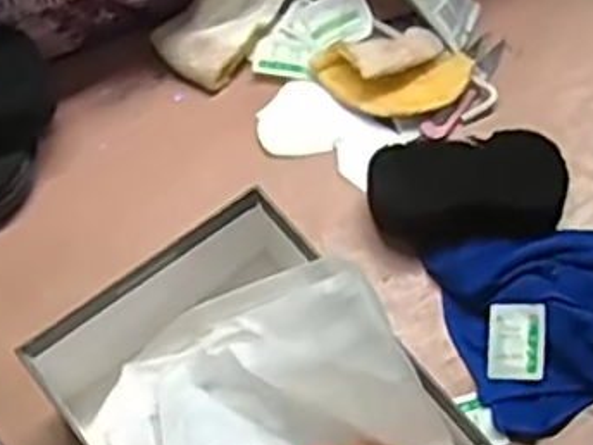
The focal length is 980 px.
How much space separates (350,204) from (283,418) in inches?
6.13

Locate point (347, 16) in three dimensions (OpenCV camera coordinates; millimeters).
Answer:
(37, -145, 699)

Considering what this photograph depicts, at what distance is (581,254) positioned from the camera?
59.5cm

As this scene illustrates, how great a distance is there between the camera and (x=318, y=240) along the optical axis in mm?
631

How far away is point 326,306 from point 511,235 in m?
0.17

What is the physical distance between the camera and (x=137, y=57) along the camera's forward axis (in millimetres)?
694

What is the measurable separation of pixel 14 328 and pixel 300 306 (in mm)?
215

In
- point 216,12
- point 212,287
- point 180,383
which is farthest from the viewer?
point 216,12

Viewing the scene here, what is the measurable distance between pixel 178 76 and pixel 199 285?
0.527ft

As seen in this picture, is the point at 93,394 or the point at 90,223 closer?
the point at 93,394

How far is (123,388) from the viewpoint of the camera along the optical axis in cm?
56.2

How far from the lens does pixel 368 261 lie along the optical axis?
2.065 ft

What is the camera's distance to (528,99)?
26.76 inches

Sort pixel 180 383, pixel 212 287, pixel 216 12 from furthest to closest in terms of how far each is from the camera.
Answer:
pixel 216 12, pixel 212 287, pixel 180 383

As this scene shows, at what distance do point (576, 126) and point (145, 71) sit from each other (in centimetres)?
30.1

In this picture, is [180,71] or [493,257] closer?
[493,257]

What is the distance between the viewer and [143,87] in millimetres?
691

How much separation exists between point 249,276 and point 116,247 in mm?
104

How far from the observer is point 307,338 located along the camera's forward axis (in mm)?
525

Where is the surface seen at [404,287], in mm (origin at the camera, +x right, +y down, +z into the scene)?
(69, 41, 620)

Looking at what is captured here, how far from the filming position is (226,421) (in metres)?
0.53

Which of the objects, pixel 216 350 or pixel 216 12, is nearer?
pixel 216 350

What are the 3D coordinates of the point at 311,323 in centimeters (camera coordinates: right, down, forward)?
(0.8, 5.4, 51.8)
